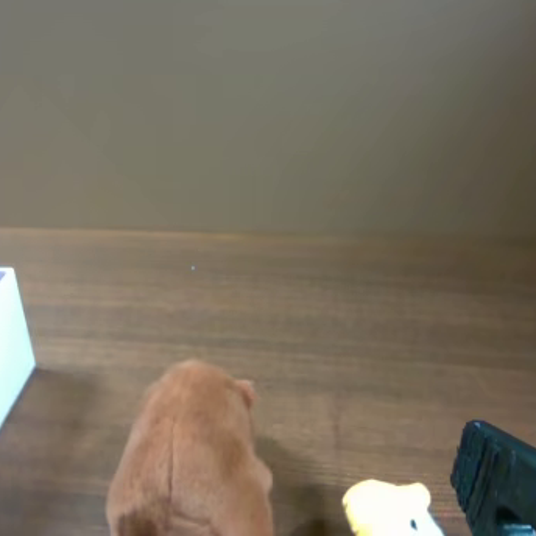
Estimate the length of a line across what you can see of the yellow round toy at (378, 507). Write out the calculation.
Actual size ≈ 3.9 cm
Opposite edges: (345, 507), (427, 507)
Apparent size = 427 − 345 = 82 px
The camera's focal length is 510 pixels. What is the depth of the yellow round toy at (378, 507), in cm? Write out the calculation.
Distance from the camera = focal length × actual size ÷ apparent size = 510 × 3.9 ÷ 82 = 24.3 cm
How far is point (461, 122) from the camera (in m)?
0.562
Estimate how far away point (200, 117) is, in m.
0.580
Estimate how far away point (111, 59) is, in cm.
55.6
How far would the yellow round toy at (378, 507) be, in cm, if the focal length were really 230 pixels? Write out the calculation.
Distance from the camera = focal length × actual size ÷ apparent size = 230 × 3.9 ÷ 82 = 10.9 cm
